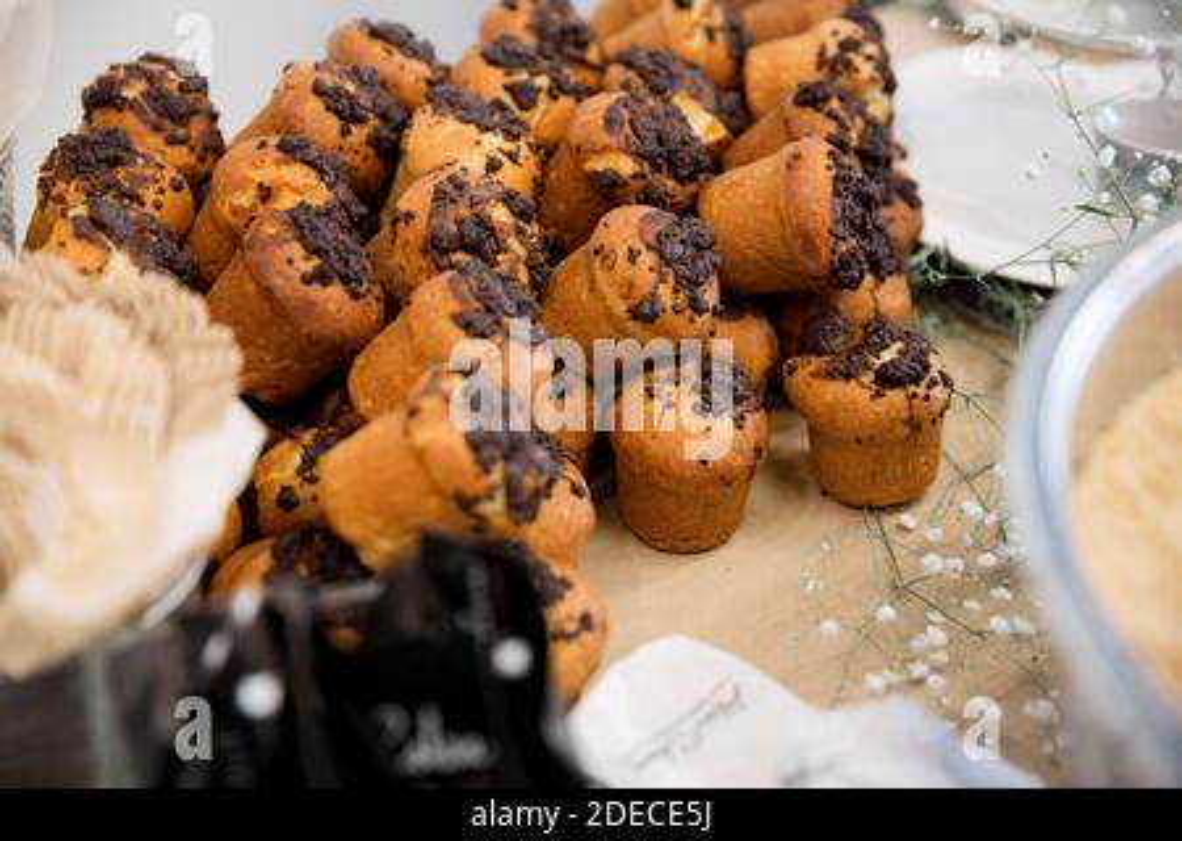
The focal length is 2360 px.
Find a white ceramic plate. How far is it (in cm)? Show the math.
Location: (1007, 153)
Opposite edges: (991, 48), (1023, 279)
Apparent size = sqrt((1023 - 991)^2 + (279 - 48)^2) = 233 px
Actual size: about 11.1 cm
Distance from the camera = focal length * actual size / apparent size = 2360 * 11.1 / 233 = 112.4 cm
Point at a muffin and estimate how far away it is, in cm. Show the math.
Location: (686, 453)
Opposite edges: (673, 553), (705, 361)
Apparent size = sqrt((705 - 673)^2 + (553 - 361)^2) = 195 px
Actual size: about 7.1 cm
Distance from the camera = focal length * actual size / apparent size = 2360 * 7.1 / 195 = 85.9 cm
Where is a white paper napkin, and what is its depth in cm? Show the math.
Location: (755, 731)
Opposite edges: (576, 710), (1033, 779)
Apparent size = sqrt((1033 - 576)^2 + (779 - 710)^2) = 462 px
Actual size: about 14.9 cm
Distance from the camera = focal length * actual size / apparent size = 2360 * 14.9 / 462 = 76.1 cm
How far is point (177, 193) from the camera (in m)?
0.889
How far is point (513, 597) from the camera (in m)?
0.685
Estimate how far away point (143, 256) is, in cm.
84.7
